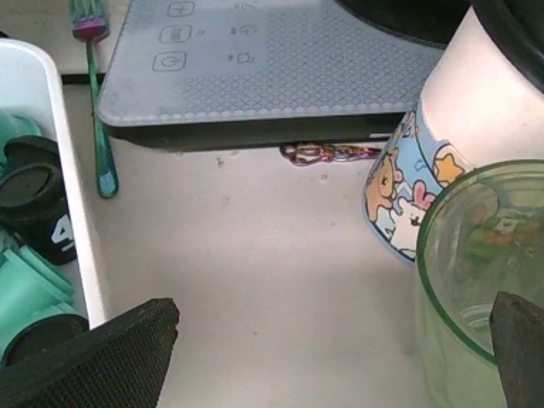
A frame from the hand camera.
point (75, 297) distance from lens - 26.3 cm
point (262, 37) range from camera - 31.7 cm
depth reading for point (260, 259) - 27.8 cm
